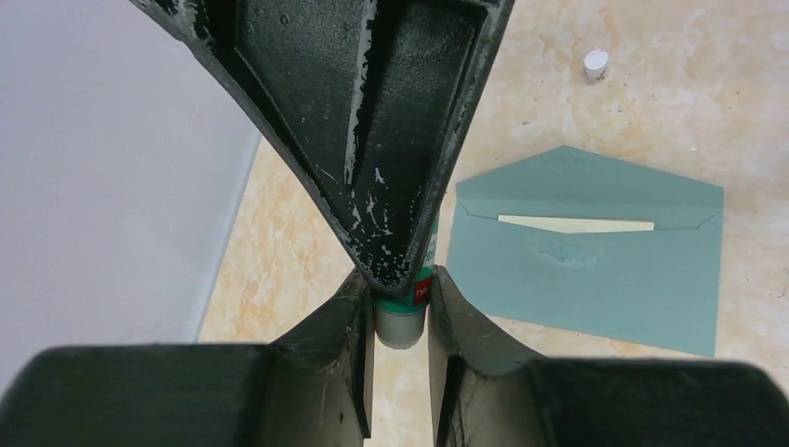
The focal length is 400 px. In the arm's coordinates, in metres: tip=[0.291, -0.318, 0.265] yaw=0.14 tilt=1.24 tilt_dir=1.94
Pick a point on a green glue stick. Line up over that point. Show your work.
Green glue stick: at (398, 311)
Going straight down, the gripper lands at: (553, 317)
Offset right in the picture ~ 0.010 m, ignoring height (the point only appears left of the landing spot because of the viewpoint)
Offset up in the picture ~ -0.015 m
Picture right, in the arm's axes = (cos(yaw), sin(yaw)) = (cos(0.14), sin(0.14)) = (0.990, 0.140)
Picture up, in the arm's axes = (-sin(yaw), cos(yaw)) = (-0.140, 0.990)
Move = offset right * picture right + offset up * picture up = 0.010 * (0.990, 0.140) + (-0.015) * (-0.140, 0.990) = (0.012, -0.013) m
Goal = tip + move = (0.291, -0.318) + (0.012, -0.013) = (0.303, -0.331) m
Distance to move = sqrt(0.012**2 + (-0.013)**2) = 0.018 m
Already lined up (within 0.02 m)? 0.018 < 0.02, so yes
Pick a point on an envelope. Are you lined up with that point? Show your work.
Envelope: at (622, 286)
Going straight down, the gripper lands at: (553, 317)
Offset right in the picture ~ 0.058 m
Offset up in the picture ~ 0.022 m
Picture right, in the arm's axes = (cos(yaw), sin(yaw)) = (cos(0.14), sin(0.14)) = (0.990, 0.140)
Picture up, in the arm's axes = (-sin(yaw), cos(yaw)) = (-0.140, 0.990)
Move = offset right * picture right + offset up * picture up = 0.058 * (0.990, 0.140) + 0.022 * (-0.140, 0.990) = (0.054, 0.030) m
Goal = tip + move = (0.291, -0.318) + (0.054, 0.030) = (0.345, -0.288) m
Distance to move = sqrt(0.054**2 + 0.030**2) = 0.062 m
Lined up (within 0.02 m)? 0.062 >= 0.02, so no
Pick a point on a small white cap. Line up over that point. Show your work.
Small white cap: at (595, 60)
Going straight down, the gripper lands at: (553, 317)
Offset right in the picture ~ 0.066 m
Offset up in the picture ~ 0.219 m
Picture right, in the arm's axes = (cos(yaw), sin(yaw)) = (cos(0.14), sin(0.14)) = (0.990, 0.140)
Picture up, in the arm's axes = (-sin(yaw), cos(yaw)) = (-0.140, 0.990)
Move = offset right * picture right + offset up * picture up = 0.066 * (0.990, 0.140) + 0.219 * (-0.140, 0.990) = (0.035, 0.226) m
Goal = tip + move = (0.291, -0.318) + (0.035, 0.226) = (0.326, -0.092) m
Distance to move = sqrt(0.035**2 + 0.226**2) = 0.229 m
Already lined up (within 0.02 m)? 0.229 >= 0.02, so no
